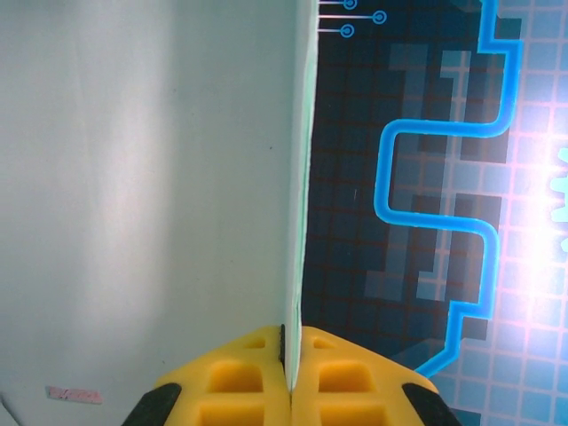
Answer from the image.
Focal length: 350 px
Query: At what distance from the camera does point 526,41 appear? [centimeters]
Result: 41.2 cm
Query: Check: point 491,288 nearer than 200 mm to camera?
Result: no
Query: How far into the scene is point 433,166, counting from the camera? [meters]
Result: 0.428 m
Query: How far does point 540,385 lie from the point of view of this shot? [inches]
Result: 16.0 in
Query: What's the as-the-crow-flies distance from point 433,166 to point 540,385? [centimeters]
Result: 28.8 cm
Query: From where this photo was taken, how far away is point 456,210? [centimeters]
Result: 42.4 cm
